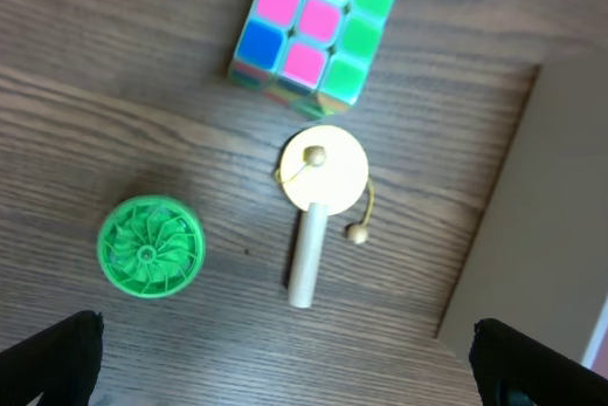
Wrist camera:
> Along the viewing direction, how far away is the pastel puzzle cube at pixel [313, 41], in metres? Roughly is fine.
0.16 metres
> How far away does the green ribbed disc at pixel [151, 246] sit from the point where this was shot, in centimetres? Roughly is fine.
18 centimetres
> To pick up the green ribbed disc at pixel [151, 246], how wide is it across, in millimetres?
51 millimetres
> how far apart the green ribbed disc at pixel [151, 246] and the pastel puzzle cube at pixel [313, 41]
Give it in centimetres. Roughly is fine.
12 centimetres
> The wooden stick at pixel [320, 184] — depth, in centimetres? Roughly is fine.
21 centimetres
